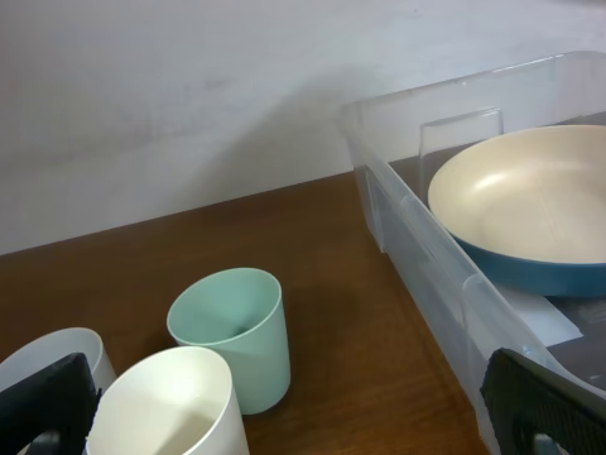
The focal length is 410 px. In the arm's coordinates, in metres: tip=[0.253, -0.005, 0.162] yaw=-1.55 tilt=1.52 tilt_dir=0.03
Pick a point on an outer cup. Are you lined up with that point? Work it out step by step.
Outer cup: at (226, 311)
Spot straight below the gripper: below the picture
Error right in the picture: about -0.078 m
Error up in the picture: about 0.183 m
Picture right, in the arm's axes = (cos(yaw), sin(yaw)) = (cos(-1.55), sin(-1.55)) = (0.021, -1.000)
Picture up, in the arm's axes = (-sin(yaw), cos(yaw)) = (1.000, 0.021)
Move = error right * picture right + error up * picture up = -0.078 * (0.021, -1.000) + 0.183 * (1.000, 0.021) = (0.181, 0.082) m
Goal = tip + move = (0.253, -0.005) + (0.181, 0.082) = (0.434, 0.077) m
Distance to move = sqrt(0.181^2 + 0.082^2) = 0.199 m
Lined up (within 0.02 m)? 0.199 >= 0.02, so no
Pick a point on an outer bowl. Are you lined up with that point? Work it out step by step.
Outer bowl: at (561, 201)
Spot straight below the gripper: below the picture
Error right in the picture: about 0.231 m
Error up in the picture: about 0.285 m
Picture right, in the arm's axes = (cos(yaw), sin(yaw)) = (cos(-1.55), sin(-1.55)) = (0.021, -1.000)
Picture up, in the arm's axes = (-sin(yaw), cos(yaw)) = (1.000, 0.021)
Move = error right * picture right + error up * picture up = 0.231 * (0.021, -1.000) + 0.285 * (1.000, 0.021) = (0.290, -0.225) m
Goal = tip + move = (0.253, -0.005) + (0.290, -0.225) = (0.543, -0.230) m
Distance to move = sqrt(0.290^2 + (-0.225)^2) = 0.367 m
Lined up (within 0.02 m)? 0.367 >= 0.02, so no
